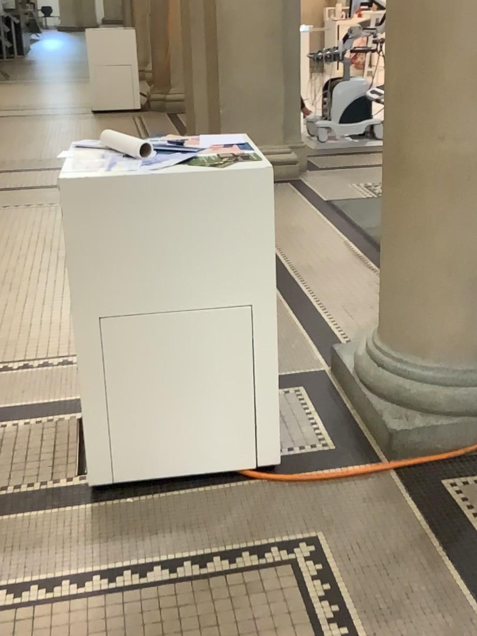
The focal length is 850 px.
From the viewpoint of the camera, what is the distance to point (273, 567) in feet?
7.65

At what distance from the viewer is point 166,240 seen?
2.44 m

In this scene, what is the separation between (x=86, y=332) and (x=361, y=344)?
1043 mm

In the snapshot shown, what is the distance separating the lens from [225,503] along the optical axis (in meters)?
2.62

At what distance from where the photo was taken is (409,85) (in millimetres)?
2580

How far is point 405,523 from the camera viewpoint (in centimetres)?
249

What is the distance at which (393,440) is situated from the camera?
2.85 m

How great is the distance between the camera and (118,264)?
244 cm

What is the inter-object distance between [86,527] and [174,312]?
2.19 feet

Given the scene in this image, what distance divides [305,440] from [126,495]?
2.09 ft

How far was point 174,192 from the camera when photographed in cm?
240

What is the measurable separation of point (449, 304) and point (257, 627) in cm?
120

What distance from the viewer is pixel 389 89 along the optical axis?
103 inches

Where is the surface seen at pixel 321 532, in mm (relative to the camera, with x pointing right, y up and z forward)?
(238, -606, 2468)

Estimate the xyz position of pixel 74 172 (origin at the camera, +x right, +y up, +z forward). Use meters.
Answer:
(-0.46, 0.41, 2.40)

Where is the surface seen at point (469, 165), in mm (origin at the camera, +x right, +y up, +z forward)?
(713, 472, 2577)
